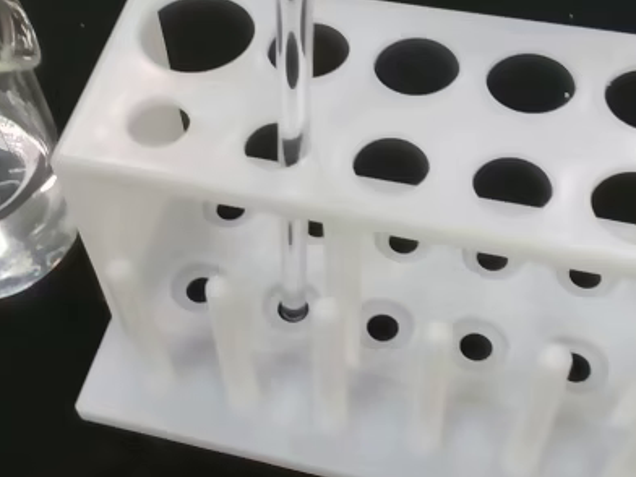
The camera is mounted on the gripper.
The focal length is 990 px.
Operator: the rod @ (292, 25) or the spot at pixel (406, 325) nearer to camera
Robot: the rod @ (292, 25)
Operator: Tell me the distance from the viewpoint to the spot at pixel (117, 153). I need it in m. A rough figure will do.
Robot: 0.24 meters
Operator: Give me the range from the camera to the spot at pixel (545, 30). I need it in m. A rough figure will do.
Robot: 0.26 meters
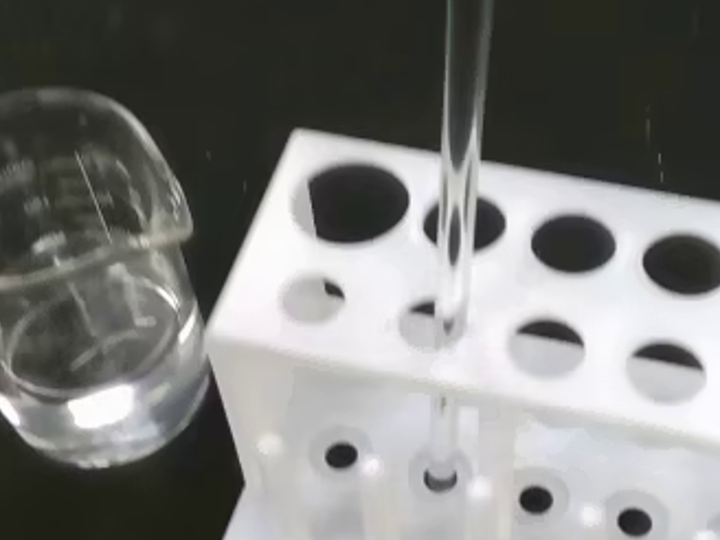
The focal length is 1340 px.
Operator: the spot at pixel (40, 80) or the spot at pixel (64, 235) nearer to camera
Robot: the spot at pixel (64, 235)
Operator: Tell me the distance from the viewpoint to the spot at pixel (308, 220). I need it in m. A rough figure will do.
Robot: 0.36 meters
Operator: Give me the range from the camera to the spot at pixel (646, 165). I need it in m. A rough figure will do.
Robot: 0.46 meters
